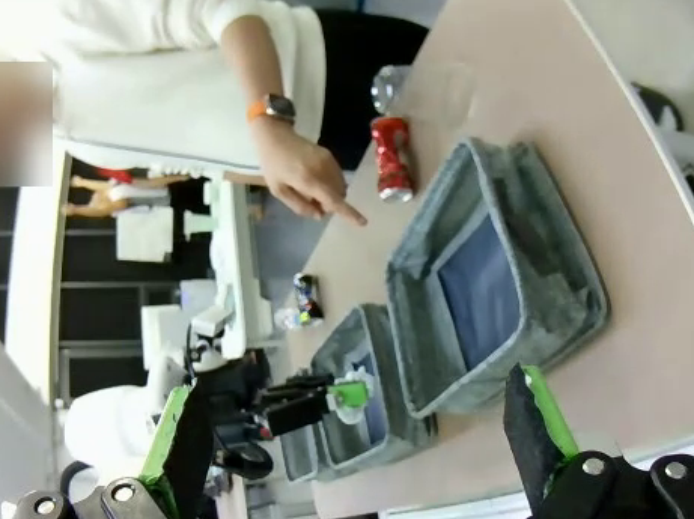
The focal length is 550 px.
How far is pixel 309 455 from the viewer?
1274 mm

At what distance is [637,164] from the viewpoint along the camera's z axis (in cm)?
42.1

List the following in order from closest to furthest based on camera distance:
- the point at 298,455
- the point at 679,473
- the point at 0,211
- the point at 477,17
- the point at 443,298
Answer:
the point at 679,473, the point at 477,17, the point at 443,298, the point at 298,455, the point at 0,211

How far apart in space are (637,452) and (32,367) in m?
6.438

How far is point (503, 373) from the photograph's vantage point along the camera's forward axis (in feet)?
1.669

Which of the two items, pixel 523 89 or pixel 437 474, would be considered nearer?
pixel 523 89

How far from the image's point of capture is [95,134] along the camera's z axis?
3.008ft

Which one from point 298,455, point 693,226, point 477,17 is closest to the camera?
point 693,226

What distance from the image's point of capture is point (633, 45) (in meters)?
1.337

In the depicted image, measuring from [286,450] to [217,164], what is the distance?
0.696 metres

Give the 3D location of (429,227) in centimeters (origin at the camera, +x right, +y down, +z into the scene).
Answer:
(10.0, -3.8, 65.8)

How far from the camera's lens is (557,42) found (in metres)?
0.503

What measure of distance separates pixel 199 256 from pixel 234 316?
15.757 ft

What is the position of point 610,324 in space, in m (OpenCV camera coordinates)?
(0.238, 0.059, 0.457)

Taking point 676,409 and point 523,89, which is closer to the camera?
point 676,409

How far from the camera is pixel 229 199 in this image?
8.135 ft

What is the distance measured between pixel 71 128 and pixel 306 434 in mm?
873

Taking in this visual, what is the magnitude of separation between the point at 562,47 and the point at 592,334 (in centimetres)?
28.4

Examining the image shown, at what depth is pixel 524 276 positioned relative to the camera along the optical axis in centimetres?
45.1

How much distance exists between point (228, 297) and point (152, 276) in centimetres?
478.9

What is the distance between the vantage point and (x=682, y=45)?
1.176m

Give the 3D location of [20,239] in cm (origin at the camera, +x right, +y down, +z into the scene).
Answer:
(-401.2, -21.9, 594.9)

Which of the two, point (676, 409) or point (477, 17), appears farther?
point (477, 17)
